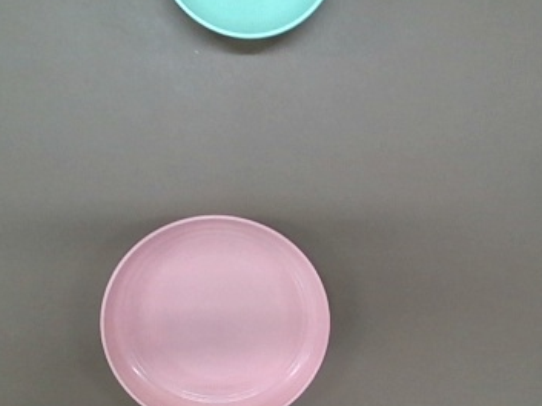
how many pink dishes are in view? Just one
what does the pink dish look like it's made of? Probably plastic
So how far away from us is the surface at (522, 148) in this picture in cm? From where the picture was taken, the surface at (522, 148) is about 53.8 cm away.
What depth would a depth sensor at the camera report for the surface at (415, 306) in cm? Measured from the camera, the surface at (415, 306) is 55.0 cm away.
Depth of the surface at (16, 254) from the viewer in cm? From the viewpoint of this photo, the surface at (16, 254) is 51.1 cm away.
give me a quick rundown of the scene A round pink plate sits on a plain grey surface, with its bottom edge running just past the frame. A mint green dish is partly visible at the top edge. Nothing else is on the surface.
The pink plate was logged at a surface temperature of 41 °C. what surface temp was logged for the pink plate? 41 °C
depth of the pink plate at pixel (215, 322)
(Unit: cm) The estimated depth of the pink plate at pixel (215, 322) from the camera is 53.1 cm.
